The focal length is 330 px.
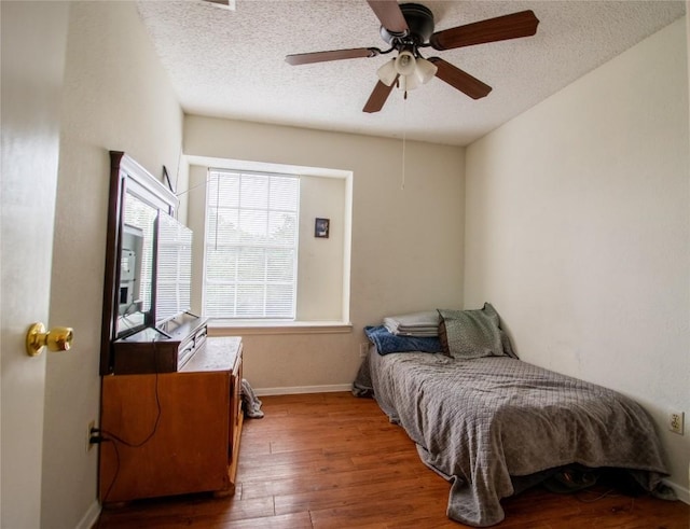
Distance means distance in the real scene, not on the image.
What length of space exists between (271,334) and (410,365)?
137 centimetres

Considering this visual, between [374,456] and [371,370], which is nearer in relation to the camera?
[374,456]

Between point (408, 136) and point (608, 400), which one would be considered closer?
point (608, 400)

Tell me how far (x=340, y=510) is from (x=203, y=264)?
2492 millimetres

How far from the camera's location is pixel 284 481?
73.7 inches

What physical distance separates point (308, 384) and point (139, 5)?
306 cm

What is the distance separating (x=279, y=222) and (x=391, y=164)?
1343mm

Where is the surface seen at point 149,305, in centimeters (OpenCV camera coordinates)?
(-120, 25, 203)

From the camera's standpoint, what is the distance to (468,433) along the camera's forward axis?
68.7 inches

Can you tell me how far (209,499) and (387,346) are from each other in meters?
1.70

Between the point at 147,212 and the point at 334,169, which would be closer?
the point at 147,212

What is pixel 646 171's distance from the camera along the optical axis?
193cm

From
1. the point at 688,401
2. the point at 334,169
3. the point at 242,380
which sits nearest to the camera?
the point at 688,401

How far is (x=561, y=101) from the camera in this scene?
2490mm

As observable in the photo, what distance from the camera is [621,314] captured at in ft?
6.67

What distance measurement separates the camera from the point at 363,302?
3.37 m

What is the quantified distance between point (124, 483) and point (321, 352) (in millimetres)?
1872

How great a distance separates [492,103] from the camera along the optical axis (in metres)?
2.73

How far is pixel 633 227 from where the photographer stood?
1985 mm

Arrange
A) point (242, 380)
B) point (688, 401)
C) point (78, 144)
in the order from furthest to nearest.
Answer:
point (242, 380) → point (688, 401) → point (78, 144)

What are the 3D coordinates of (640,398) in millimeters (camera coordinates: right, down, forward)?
(1720, 777, 1916)

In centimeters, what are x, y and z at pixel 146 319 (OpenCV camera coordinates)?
(-122, 34, 203)

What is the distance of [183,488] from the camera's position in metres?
1.67
